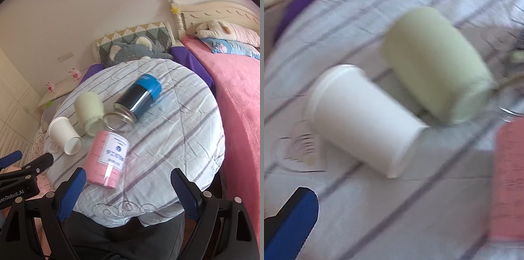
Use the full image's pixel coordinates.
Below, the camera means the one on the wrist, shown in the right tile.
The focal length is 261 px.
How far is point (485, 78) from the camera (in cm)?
21.0
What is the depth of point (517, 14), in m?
0.326
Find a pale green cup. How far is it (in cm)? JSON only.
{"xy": [436, 63], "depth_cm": 21.5}
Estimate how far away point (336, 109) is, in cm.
20.2
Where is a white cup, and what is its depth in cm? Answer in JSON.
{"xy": [362, 118], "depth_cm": 20.0}
